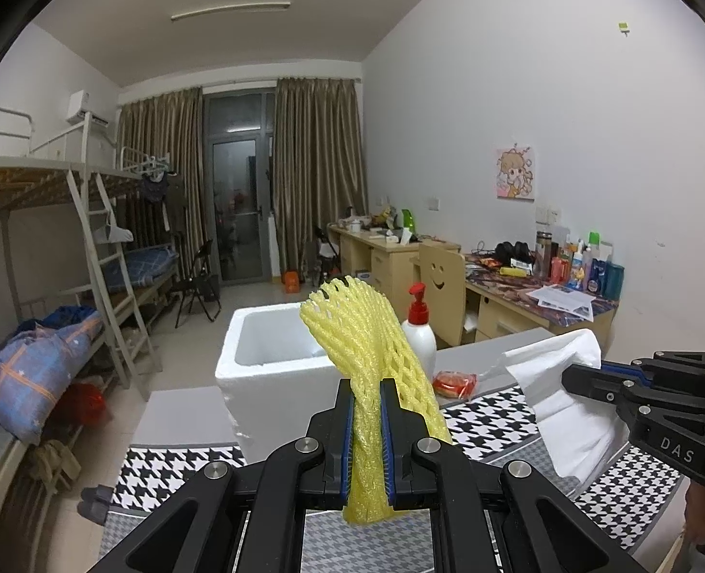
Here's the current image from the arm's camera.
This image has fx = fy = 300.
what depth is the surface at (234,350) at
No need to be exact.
~1 foot

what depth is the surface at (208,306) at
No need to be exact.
~10 feet

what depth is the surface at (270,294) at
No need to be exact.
~11 feet

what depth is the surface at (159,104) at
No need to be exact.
~9 feet

